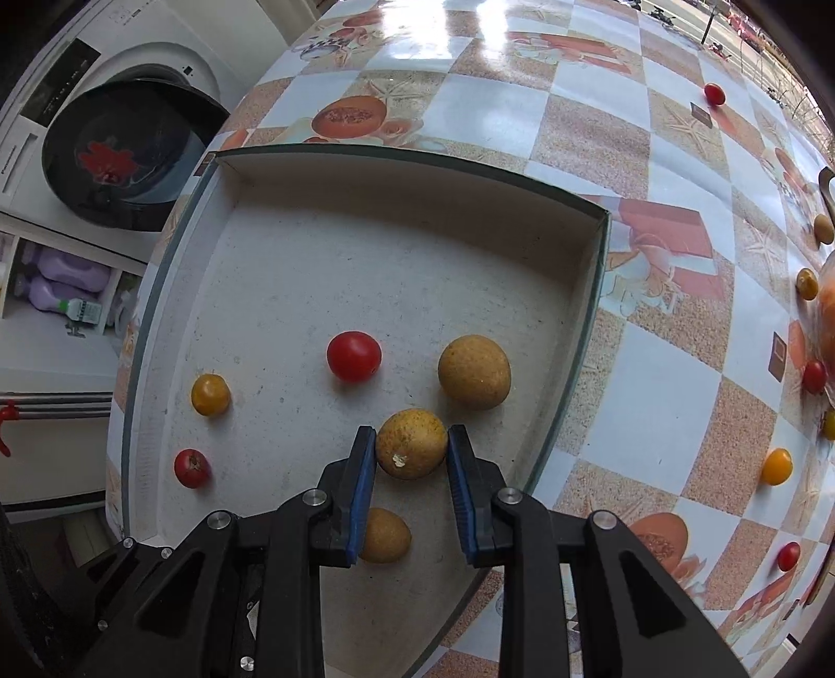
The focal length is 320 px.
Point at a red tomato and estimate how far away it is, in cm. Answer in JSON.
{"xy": [355, 356], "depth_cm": 12.0}
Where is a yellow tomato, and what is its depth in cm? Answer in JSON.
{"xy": [210, 391], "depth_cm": 13.7}
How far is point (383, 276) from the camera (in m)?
0.14
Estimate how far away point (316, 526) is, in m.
0.07
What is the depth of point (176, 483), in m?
0.16
